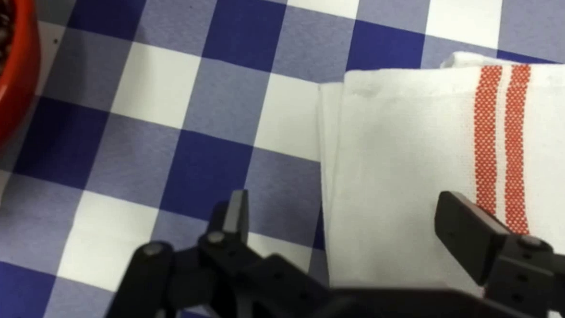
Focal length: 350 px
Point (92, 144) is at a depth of 183 millimeters.
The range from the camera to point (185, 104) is 188 millimeters.
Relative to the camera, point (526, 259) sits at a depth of 109 millimeters.
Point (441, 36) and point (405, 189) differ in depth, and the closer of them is point (405, 189).
